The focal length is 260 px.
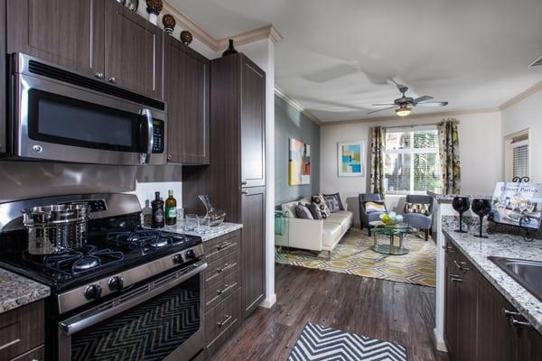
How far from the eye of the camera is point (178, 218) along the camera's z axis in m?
2.30

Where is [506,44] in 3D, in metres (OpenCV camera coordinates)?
(2.64, -1.53, 2.95)

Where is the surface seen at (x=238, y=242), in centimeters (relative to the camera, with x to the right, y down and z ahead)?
(-27, 51, 215)

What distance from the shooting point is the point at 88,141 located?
137cm

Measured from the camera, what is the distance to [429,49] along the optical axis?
10.1ft

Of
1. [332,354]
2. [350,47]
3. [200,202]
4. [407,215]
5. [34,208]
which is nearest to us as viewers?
[34,208]

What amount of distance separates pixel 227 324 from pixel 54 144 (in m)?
1.63

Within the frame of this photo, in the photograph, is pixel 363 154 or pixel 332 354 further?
pixel 363 154

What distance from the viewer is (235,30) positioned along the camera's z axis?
2.59 metres

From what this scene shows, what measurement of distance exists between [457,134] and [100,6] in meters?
6.74

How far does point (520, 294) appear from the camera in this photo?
88cm

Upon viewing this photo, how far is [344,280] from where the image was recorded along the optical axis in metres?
3.28

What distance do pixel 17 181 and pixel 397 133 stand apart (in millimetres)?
6806

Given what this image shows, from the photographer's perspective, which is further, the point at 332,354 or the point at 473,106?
the point at 473,106

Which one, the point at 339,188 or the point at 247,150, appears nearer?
the point at 247,150

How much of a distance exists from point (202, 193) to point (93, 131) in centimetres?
107

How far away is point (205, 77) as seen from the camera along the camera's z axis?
7.35 feet

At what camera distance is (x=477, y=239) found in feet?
5.25

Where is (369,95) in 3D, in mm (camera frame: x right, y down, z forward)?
(1794, -1548, 4754)

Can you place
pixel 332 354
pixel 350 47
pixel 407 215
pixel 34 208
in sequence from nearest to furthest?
pixel 34 208 < pixel 332 354 < pixel 350 47 < pixel 407 215

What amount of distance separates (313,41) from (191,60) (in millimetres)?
1457

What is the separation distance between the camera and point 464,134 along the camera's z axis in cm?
587

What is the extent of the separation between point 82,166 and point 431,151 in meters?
6.69
